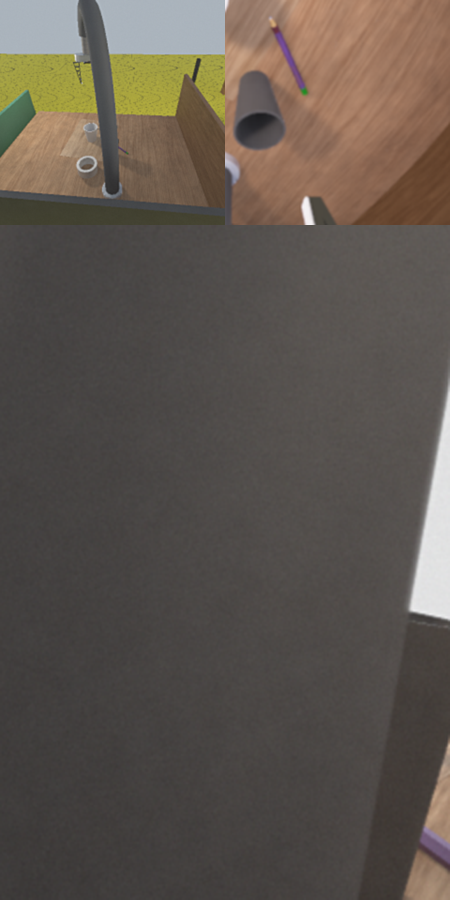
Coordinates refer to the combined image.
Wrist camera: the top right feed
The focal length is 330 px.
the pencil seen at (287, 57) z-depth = 0.47 m
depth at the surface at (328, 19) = 0.46 m
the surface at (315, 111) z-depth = 0.56 m
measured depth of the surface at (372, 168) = 0.70 m
